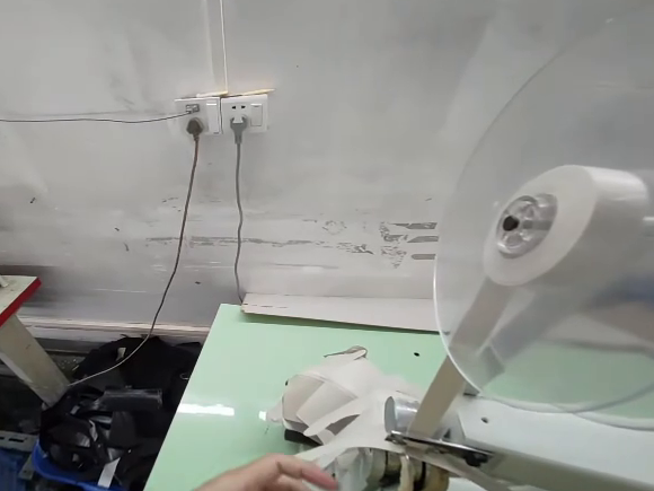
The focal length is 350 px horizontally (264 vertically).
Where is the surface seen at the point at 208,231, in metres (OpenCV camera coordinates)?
(-0.317, -0.050, 0.933)

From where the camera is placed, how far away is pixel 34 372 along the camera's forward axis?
923mm

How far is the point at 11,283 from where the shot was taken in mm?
822

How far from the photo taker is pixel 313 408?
562 millimetres

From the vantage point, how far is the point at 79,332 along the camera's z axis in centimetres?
133.4

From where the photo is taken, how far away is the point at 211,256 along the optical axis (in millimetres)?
1016

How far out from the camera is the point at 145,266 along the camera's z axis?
997mm

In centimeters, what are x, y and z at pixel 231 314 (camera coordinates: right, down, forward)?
(-22.2, 22.3, 83.0)

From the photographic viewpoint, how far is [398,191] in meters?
0.902

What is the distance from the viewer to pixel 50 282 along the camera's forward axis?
100.8 centimetres

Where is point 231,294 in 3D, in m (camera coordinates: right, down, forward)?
(-0.302, 0.215, 1.121)

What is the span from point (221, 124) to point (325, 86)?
8.07 inches

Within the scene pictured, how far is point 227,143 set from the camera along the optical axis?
0.718m
